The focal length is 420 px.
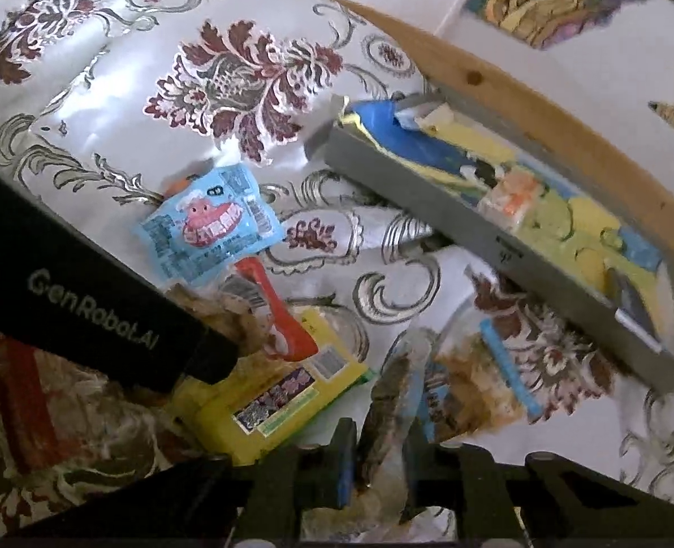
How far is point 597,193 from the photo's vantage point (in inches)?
17.23

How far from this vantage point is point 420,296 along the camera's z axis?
0.869 ft

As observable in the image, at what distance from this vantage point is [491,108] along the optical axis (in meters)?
0.477

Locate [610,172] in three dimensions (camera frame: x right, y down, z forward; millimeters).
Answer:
(323, -134, 424)

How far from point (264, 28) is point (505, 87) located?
0.959ft

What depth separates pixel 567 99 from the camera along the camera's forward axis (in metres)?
0.479

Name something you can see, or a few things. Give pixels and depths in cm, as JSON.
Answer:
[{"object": "dark snack pouch", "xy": [389, 406], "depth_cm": 13.6}]

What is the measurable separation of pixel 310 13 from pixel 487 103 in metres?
0.240

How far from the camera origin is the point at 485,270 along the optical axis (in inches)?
11.70

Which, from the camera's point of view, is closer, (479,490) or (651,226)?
(479,490)

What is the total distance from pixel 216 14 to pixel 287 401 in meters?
0.370

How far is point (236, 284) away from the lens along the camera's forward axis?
0.187 metres

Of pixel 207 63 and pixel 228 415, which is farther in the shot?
pixel 207 63

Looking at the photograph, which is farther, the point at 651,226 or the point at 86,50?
the point at 651,226

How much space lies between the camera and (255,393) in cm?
19.3

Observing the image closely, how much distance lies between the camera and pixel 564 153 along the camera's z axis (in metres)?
0.449

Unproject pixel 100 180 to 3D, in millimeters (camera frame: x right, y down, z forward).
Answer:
(-166, -69, 259)

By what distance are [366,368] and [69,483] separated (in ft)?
0.556
